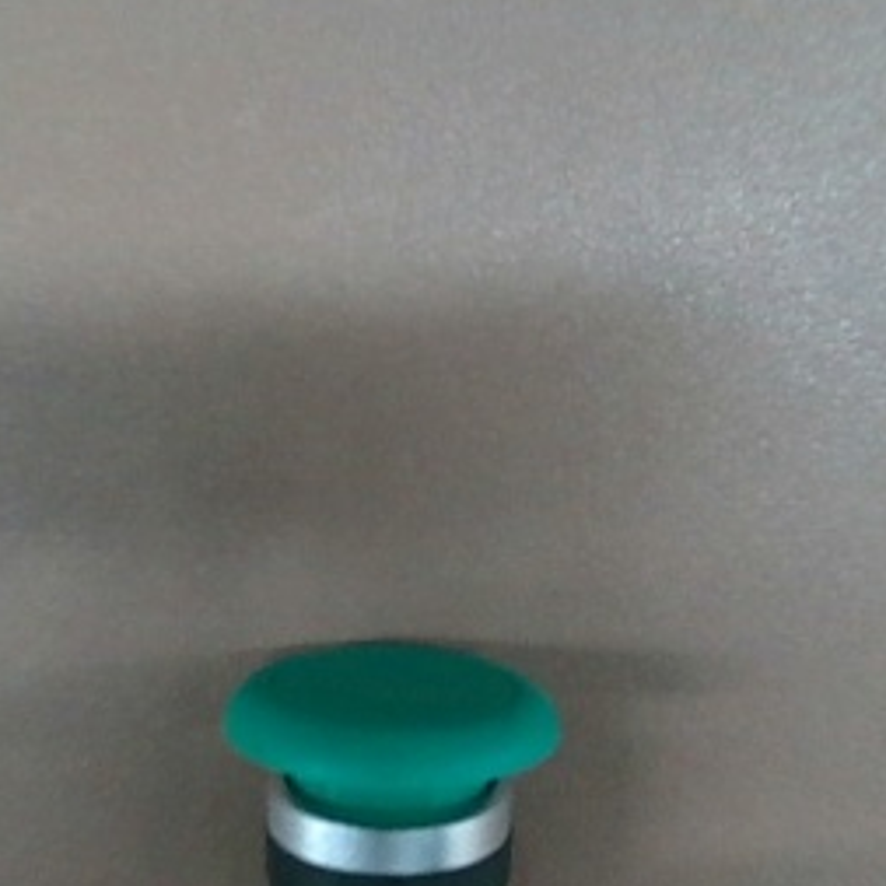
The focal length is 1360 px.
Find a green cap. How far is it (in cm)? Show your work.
Position in the image: (390, 726)
Endpoints: (225, 735), (558, 735)
Size in pixels = 558 − 225 = 333 px
True size ≈ 3.7 cm
Distance = focal length × true size / size in pixels = 1360 × 3.7 / 333 = 15.1 cm
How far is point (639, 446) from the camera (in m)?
0.165
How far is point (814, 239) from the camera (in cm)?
15.8
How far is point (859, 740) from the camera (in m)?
0.170
